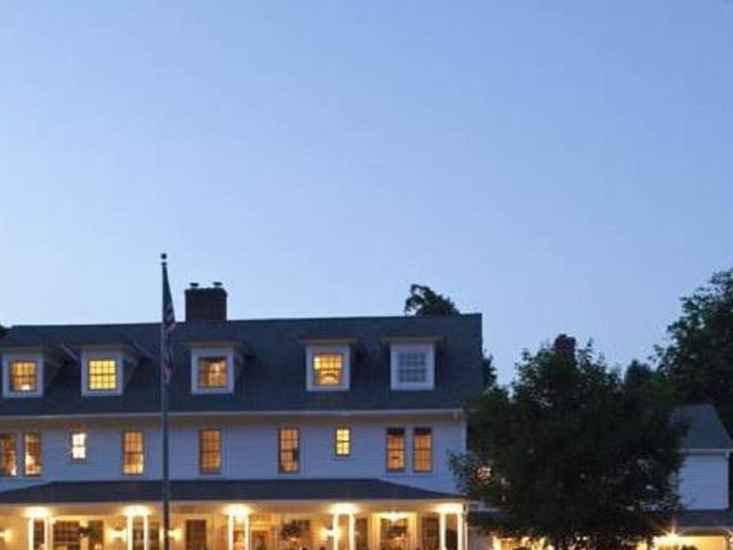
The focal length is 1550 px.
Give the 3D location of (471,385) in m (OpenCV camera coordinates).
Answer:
(3.36, 3.55, 49.96)

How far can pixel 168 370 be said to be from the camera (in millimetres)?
37623

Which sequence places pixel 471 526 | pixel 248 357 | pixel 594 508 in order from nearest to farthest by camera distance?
pixel 594 508 → pixel 471 526 → pixel 248 357

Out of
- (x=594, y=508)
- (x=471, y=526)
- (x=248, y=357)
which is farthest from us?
(x=248, y=357)

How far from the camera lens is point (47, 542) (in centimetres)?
4792

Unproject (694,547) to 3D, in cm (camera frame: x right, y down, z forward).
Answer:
(1089, 903, 5152)

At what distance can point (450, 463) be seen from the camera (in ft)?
132

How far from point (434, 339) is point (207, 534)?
9620 millimetres

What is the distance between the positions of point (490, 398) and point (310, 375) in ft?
40.3

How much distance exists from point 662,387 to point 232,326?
19.4m

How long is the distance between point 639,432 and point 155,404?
58.3 ft

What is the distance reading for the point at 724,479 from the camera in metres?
53.6

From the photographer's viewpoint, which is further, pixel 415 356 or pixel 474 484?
pixel 415 356

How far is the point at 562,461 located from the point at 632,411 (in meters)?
2.29

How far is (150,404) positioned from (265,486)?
461 cm

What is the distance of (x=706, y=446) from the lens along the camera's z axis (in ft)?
175

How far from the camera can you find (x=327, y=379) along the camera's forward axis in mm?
50340

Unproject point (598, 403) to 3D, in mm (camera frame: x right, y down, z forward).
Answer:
(5690, 3159, 38150)

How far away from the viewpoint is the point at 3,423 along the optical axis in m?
50.4

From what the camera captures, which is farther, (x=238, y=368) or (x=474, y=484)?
(x=238, y=368)

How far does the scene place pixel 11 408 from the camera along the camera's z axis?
165 feet

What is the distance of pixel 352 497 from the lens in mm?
46507

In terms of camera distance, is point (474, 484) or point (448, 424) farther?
point (448, 424)
